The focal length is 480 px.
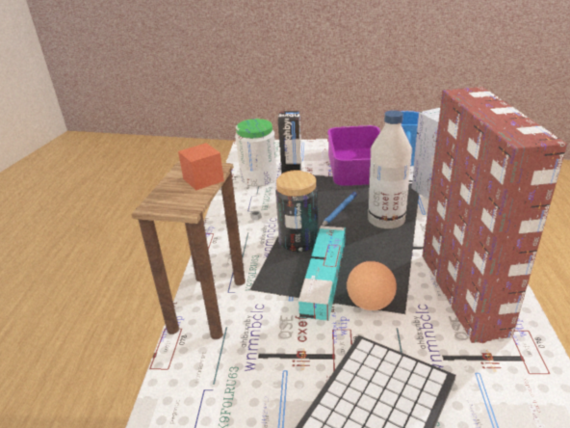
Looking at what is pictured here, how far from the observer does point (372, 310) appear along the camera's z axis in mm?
695

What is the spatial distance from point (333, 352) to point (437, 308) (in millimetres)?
172

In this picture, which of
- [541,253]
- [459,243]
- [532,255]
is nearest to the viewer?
[532,255]

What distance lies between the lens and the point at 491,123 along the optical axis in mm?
541

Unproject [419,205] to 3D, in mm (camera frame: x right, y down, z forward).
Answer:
(261, -16, 931)

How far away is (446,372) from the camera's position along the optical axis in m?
0.579

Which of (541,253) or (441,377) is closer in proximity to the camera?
(441,377)

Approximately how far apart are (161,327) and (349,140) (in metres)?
1.277

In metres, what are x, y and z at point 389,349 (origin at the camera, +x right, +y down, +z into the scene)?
(0.134, 0.173, 0.614)

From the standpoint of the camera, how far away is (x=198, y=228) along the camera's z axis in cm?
56.7

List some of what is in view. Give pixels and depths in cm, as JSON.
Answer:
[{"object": "bottle", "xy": [389, 173], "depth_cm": 81.2}, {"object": "ball", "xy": [372, 285], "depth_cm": 65.4}, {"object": "jar", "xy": [256, 152], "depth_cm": 98.4}, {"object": "bin", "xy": [351, 148], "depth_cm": 116.1}]

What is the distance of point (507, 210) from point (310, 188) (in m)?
0.318

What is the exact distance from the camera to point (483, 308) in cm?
60.0

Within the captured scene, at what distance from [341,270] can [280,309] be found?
0.130 meters

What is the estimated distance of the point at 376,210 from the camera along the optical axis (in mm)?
861

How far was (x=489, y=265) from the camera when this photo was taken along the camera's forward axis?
563 millimetres

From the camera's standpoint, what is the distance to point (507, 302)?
1.963ft

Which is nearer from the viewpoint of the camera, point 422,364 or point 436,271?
point 422,364
